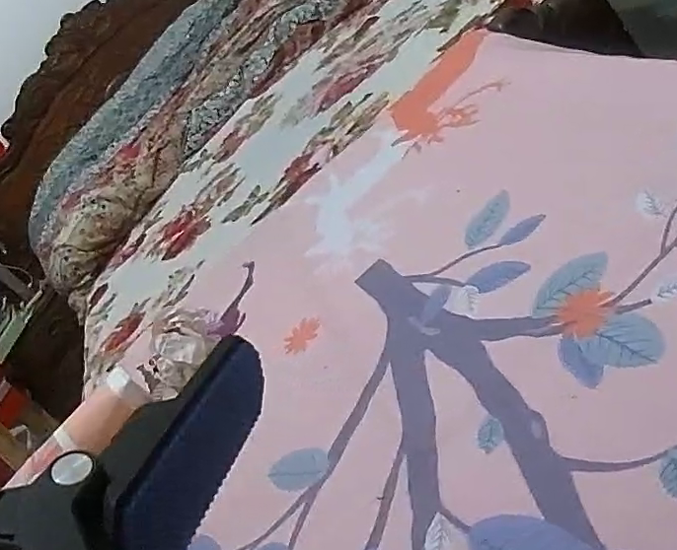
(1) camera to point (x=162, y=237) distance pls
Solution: 123.1cm.
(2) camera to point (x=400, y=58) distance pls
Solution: 93.1cm.
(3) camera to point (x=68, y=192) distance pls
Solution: 186.7cm.
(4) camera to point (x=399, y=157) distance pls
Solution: 51.2cm.
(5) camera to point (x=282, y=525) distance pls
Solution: 29.3cm.
